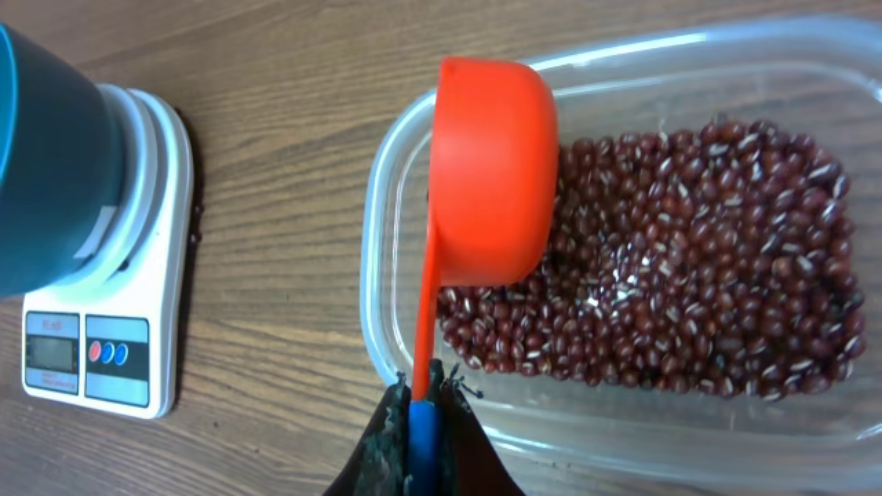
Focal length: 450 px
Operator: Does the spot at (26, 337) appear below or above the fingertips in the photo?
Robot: Above.
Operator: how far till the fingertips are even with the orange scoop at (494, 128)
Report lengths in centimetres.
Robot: ~3.1 centimetres.
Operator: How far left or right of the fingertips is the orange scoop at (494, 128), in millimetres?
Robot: Right 13 millimetres.
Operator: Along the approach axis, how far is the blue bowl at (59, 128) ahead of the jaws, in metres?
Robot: ~0.160 metres.
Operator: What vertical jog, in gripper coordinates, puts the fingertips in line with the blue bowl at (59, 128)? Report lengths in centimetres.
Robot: Up 3.1 centimetres.
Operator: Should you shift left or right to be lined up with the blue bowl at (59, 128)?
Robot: Left.
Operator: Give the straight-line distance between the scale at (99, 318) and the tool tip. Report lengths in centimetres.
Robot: ~30.0 centimetres.
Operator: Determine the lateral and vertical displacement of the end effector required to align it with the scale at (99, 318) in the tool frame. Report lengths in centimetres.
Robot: Left 22.5 centimetres; down 9.5 centimetres.
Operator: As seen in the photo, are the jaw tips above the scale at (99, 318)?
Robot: No.
